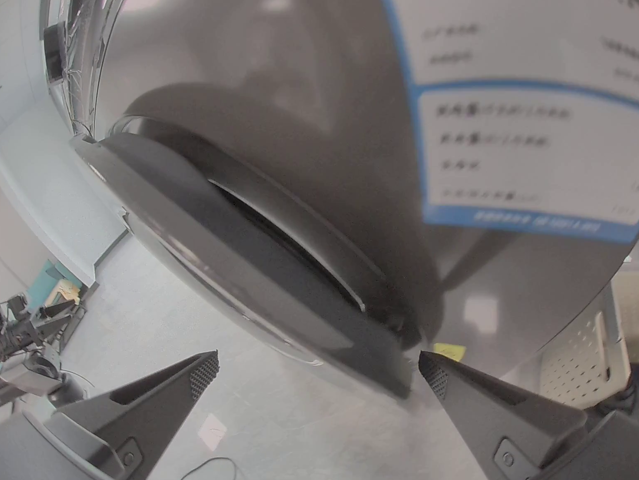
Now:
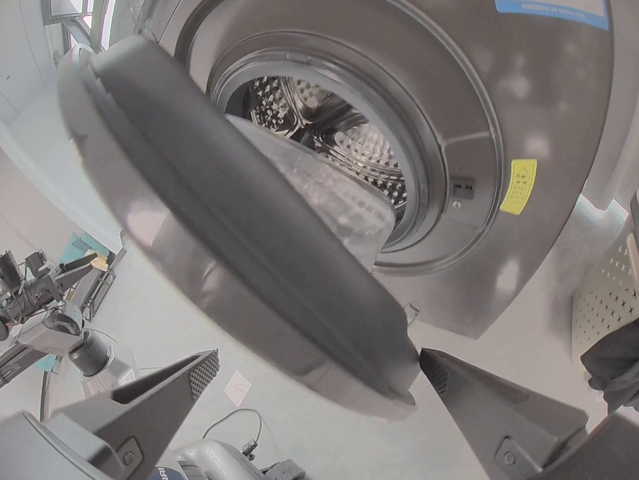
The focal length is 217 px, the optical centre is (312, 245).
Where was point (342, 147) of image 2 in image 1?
hidden
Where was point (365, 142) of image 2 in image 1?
hidden
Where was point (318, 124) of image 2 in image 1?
hidden
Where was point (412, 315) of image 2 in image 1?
hidden
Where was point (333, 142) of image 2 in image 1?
hidden
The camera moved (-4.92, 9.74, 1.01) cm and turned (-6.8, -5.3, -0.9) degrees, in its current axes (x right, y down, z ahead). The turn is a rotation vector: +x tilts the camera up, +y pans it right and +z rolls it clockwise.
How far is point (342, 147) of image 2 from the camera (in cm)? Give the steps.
In image 1: hidden, so can't triangulate
Depth ~ 55.7 cm
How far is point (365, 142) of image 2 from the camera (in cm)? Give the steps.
In image 1: hidden, so can't triangulate
Depth ~ 51.4 cm
